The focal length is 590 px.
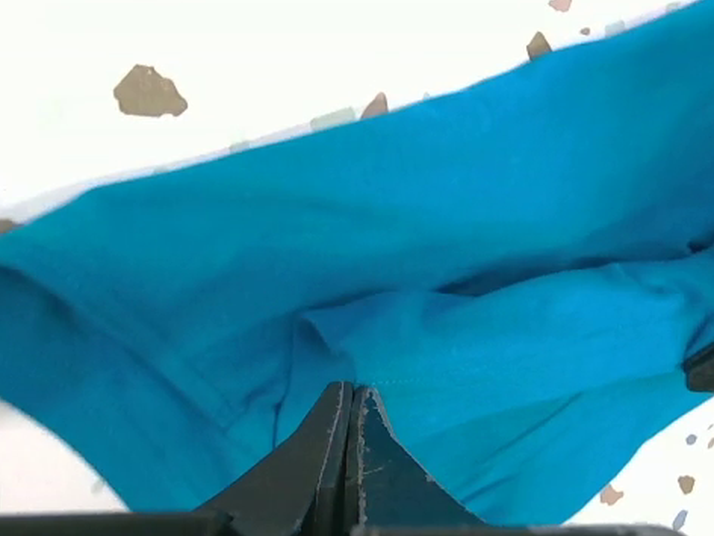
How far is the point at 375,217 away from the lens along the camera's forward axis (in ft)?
0.682

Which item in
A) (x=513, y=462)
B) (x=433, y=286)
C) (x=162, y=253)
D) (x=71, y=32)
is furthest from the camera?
(x=513, y=462)

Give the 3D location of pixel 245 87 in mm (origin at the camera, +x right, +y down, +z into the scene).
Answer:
(-34, -55, 185)

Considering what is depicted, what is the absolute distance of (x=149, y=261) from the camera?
18.5 cm

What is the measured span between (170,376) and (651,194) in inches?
8.47

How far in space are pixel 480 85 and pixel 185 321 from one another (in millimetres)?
132

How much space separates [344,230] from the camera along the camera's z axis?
20.7cm

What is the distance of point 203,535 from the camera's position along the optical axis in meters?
0.034

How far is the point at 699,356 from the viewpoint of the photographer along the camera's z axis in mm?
228

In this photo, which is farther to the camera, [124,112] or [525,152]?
[525,152]

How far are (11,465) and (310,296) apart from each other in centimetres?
10.8

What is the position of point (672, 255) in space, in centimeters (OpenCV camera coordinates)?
(14.3, -0.6, 26.1)

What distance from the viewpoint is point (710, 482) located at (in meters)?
0.341

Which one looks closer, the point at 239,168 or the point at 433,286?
the point at 239,168

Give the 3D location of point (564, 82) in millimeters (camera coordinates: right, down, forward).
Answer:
(80, -72, 227)

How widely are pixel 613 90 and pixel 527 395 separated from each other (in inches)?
5.07

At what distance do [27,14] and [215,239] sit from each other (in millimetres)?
77

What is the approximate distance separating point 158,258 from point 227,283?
0.023 metres

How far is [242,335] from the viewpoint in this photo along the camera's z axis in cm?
20.3

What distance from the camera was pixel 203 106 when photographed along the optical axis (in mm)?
182

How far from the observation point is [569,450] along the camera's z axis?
0.267m

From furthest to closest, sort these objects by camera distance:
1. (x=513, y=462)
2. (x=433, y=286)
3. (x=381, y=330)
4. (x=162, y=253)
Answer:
(x=513, y=462) > (x=433, y=286) > (x=381, y=330) > (x=162, y=253)

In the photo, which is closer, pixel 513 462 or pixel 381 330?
pixel 381 330
